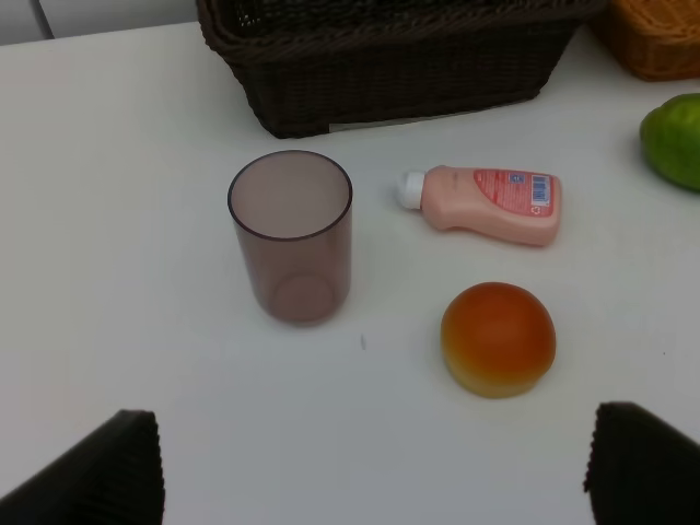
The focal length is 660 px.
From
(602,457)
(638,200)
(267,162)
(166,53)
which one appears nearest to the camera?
(602,457)

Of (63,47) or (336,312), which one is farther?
(63,47)

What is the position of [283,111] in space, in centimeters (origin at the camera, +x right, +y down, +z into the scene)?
(-5.4, -11.8, 50.1)

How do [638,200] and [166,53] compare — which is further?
[166,53]

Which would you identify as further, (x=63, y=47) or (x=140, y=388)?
(x=63, y=47)

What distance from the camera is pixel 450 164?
517 millimetres

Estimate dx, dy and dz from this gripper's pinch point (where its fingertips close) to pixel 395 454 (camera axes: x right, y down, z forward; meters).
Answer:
(0.019, 0.076, 0.255)

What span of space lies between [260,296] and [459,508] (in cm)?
16.8

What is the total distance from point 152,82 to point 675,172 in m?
0.423

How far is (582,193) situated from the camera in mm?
499

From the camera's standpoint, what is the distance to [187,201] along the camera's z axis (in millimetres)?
492

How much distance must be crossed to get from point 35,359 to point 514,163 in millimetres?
365

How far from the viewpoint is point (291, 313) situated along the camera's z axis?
16.16 inches

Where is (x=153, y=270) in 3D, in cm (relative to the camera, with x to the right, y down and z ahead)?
(-13.8, 0.2, 45.5)

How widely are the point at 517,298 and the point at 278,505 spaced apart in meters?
0.178

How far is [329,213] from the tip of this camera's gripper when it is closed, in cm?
26.9

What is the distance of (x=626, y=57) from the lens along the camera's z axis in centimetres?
56.9

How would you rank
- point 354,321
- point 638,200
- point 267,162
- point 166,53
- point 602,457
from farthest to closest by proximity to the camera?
point 166,53 > point 638,200 > point 354,321 > point 267,162 > point 602,457

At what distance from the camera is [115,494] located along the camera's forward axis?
0.094m

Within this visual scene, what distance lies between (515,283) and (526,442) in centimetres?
11.1

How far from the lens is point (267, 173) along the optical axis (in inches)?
14.97

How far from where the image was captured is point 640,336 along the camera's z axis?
1.396 ft

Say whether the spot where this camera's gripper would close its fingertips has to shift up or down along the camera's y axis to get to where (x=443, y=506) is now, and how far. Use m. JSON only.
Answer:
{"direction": "down", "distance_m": 0.100}

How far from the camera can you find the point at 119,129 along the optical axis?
53.6 centimetres

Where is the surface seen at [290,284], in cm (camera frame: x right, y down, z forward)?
(-3.8, 1.0, 38.1)

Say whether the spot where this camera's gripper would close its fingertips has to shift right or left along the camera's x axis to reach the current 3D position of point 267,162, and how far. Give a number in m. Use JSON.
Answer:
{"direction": "left", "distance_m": 0.054}

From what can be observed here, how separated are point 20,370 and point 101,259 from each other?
9.0 cm
